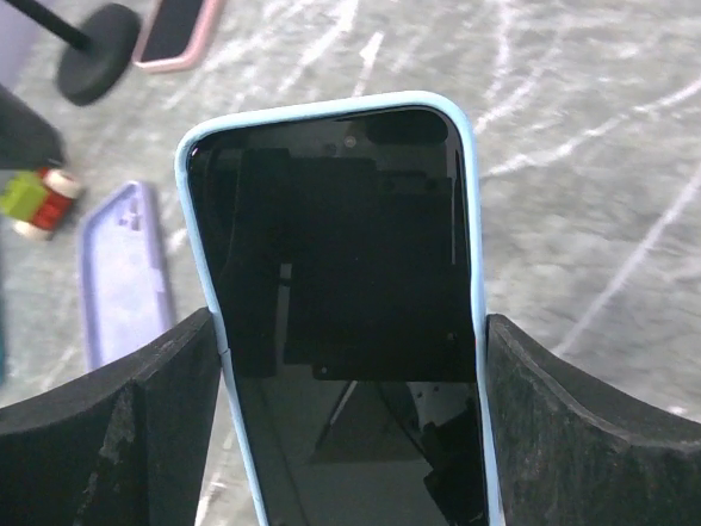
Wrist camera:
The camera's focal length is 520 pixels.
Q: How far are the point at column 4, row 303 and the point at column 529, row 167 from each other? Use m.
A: About 0.468 metres.
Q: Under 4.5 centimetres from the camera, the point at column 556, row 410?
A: No.
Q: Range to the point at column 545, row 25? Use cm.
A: About 27.8 centimetres.
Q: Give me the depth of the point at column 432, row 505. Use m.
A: About 0.155 metres.
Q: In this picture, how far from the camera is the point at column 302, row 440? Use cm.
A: About 15.1 centimetres.
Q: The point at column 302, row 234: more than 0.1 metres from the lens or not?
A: Yes.
